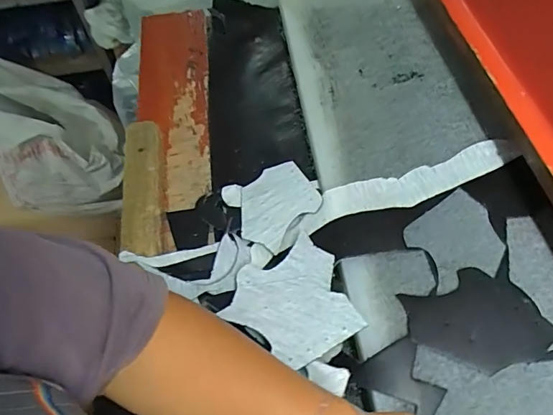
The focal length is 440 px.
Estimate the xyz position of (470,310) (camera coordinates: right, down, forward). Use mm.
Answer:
(191, 101, 434)

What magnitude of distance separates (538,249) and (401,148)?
0.193m

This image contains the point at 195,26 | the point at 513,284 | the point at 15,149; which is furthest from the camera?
the point at 15,149

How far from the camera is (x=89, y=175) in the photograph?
1.404 metres

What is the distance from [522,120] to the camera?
49.5 cm

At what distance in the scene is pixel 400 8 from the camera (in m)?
0.702

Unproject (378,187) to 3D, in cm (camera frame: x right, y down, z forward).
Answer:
(12.1, -2.4, 52.3)

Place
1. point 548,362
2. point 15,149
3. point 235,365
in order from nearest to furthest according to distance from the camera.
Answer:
point 235,365 → point 548,362 → point 15,149

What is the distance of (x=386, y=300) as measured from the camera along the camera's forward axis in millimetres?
448

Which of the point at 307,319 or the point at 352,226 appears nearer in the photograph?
the point at 307,319

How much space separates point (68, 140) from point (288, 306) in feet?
3.829

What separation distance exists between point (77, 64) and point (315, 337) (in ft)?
4.484

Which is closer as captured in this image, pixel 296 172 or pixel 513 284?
pixel 513 284

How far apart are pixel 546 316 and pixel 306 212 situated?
26.7cm

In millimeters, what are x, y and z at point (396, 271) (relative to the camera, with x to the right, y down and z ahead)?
(126, 68, 464)

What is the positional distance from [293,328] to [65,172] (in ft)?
3.889

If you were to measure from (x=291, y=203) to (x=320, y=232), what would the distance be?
0.063 m

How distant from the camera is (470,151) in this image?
54.2 cm

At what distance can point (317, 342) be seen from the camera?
1.383ft

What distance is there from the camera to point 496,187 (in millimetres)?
516

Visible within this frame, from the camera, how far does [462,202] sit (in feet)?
1.683

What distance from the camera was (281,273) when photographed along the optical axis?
18.90 inches
